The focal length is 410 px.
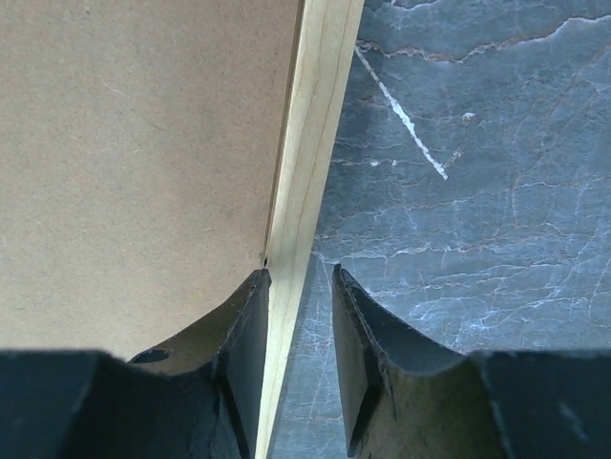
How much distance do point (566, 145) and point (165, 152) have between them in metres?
0.14

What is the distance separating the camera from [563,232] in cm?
16.8

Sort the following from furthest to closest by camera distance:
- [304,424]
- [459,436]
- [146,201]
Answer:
[304,424] > [146,201] > [459,436]

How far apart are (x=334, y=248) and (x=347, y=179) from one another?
31mm

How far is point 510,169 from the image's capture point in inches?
5.97

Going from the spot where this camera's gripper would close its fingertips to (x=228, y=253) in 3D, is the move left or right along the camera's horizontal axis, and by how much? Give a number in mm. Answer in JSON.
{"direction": "left", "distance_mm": 28}

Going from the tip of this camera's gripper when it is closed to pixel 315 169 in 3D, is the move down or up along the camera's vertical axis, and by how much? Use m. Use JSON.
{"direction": "up", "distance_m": 0.037}

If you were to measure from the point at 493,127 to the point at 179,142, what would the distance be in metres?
0.11

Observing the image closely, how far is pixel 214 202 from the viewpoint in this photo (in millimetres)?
148

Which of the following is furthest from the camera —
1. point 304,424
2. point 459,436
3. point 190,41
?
point 304,424

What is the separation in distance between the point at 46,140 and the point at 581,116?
0.18m

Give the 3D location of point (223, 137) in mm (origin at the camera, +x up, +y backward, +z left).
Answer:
(30, -134, 27)

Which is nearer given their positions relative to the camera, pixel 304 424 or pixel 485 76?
pixel 485 76

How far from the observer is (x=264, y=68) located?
123mm

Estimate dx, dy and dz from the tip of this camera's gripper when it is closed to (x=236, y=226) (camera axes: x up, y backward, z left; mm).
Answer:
(19, -5, 24)

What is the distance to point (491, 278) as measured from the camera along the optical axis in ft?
0.59

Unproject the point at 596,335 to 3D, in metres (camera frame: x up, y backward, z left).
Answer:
(-0.052, -0.203, -0.144)

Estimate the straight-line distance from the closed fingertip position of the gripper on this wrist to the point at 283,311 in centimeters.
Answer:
2.5

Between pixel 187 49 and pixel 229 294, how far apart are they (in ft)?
0.31

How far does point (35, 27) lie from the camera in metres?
0.12

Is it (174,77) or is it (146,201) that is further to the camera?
(146,201)

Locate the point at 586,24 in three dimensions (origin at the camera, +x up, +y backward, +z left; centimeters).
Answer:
(6.3, -12.6, -8.6)

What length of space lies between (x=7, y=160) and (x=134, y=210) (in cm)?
4.3

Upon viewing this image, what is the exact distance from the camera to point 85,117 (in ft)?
0.42

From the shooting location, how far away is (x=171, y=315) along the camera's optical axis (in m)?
0.18

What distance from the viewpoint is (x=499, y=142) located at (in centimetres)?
14.6

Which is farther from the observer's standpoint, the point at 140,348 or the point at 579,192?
the point at 140,348
